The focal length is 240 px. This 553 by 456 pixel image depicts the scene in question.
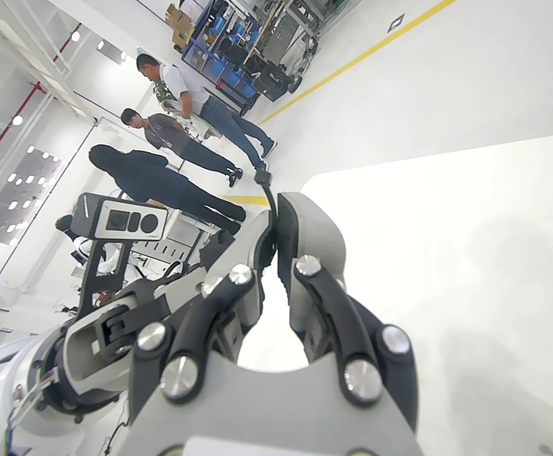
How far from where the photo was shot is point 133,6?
402.3cm

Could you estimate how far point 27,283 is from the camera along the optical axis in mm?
5394

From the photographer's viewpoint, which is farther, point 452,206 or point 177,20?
point 177,20

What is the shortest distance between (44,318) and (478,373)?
766.4 centimetres

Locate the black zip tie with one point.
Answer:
[268,199]

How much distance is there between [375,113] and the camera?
167.0 cm

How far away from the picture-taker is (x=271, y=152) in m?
3.067

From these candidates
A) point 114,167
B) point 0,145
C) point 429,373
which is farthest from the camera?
point 0,145

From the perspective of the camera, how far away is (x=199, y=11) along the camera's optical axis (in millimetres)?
4265

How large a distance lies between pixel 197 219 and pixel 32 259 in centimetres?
524.7

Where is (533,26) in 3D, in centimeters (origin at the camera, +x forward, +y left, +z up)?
(100.2, -114.7, 90.6)

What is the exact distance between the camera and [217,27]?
14.150 feet

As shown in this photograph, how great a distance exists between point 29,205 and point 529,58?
325.18 inches

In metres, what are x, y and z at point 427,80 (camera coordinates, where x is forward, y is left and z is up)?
(1.388, -0.913, 0.898)

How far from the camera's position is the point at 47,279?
5.514 meters

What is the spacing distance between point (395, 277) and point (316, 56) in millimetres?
3823

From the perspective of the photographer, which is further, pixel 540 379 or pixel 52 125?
pixel 52 125

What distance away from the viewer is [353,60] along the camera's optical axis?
2.254 metres
